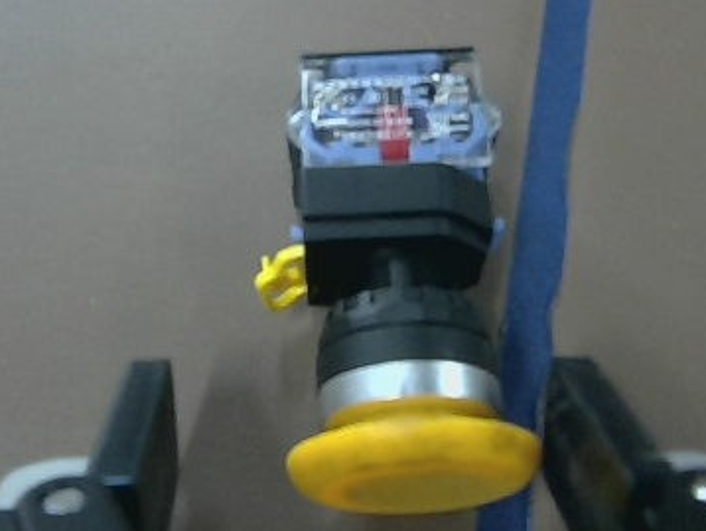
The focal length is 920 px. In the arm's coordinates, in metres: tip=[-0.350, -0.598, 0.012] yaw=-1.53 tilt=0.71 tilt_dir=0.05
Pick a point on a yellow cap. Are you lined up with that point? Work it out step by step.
Yellow cap: pixel (421, 456)
Going straight down, the gripper lands at: (360, 406)
Offset right in the picture ≈ 0.007 m
Offset up in the picture ≈ -0.014 m
Picture right, in the arm's axes = (cos(yaw), sin(yaw)) = (cos(-1.53), sin(-1.53)) = (0.041, -0.999)
Picture up, in the arm's axes = (-sin(yaw), cos(yaw)) = (0.999, 0.041)
Move = offset right × picture right + offset up × picture up = 0.007 × (0.041, -0.999) + (-0.014) × (0.999, 0.041) = (-0.014, -0.008) m
Target = tip + move = (-0.350, -0.598) + (-0.014, -0.008) = (-0.364, -0.606) m
Distance to move = √((-0.014)² + (-0.008)²) = 0.016 m
Lined up (within 0.02 m)? 0.016 < 0.02, so yes
